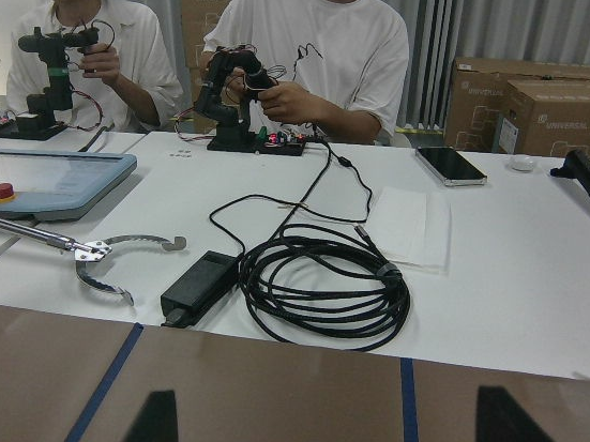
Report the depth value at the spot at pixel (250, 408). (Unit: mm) approx. 376 millimeters
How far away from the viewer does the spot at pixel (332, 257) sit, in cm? approx. 68.0 centimeters
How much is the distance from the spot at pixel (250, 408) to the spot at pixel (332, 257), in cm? approx. 32.9 centimeters
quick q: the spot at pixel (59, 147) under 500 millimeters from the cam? nope
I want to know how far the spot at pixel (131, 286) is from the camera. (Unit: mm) approx. 627 millimeters
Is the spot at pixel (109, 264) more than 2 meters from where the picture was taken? nope
